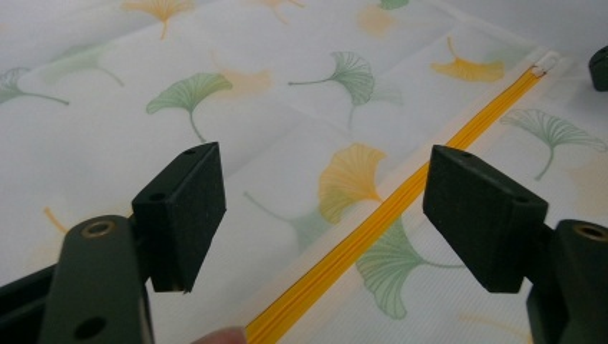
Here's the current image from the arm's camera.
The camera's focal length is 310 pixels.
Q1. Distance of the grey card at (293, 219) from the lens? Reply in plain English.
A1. I can't see the grey card here.

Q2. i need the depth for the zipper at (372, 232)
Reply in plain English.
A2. The depth is 0.155 metres.

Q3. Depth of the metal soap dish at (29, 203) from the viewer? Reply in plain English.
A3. I don't see the metal soap dish anywhere in the frame.

